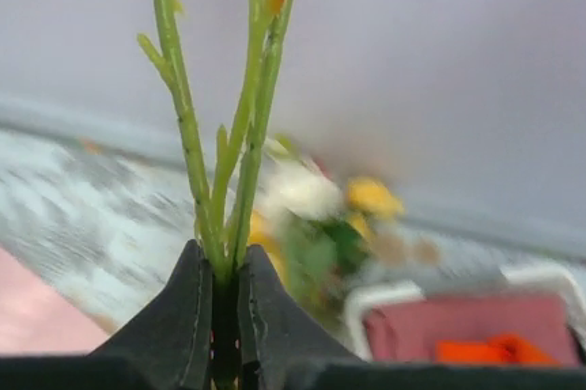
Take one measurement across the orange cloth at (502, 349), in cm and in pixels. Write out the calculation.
Physical span ≈ 7.4 cm
Edge pixels: (435, 348), (540, 350)
Span in the image = √((540 − 435)² + (350 − 348)²) = 105 px
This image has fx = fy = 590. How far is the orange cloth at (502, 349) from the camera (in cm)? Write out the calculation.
Depth = focal length × physical span ÷ span in the image = 590 × 7.4 ÷ 105 = 41.6 cm
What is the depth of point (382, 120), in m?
0.509
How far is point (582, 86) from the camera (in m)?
0.433
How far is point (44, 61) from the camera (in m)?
0.531
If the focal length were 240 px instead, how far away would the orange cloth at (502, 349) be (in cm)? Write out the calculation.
Depth = focal length × physical span ÷ span in the image = 240 × 7.4 ÷ 105 = 16.9 cm
